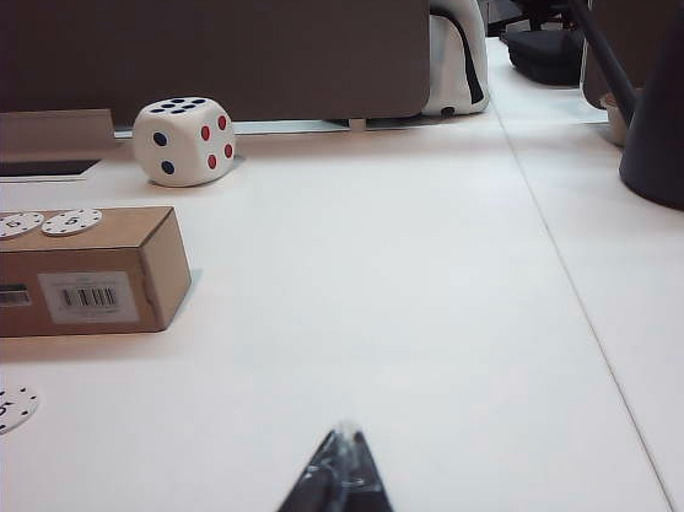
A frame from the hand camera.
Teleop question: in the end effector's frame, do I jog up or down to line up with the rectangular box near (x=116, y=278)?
down
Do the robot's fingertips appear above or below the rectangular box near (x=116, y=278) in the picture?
below
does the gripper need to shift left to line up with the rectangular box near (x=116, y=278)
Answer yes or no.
yes
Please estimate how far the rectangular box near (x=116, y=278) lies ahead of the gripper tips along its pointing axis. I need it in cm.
~22.9 centimetres
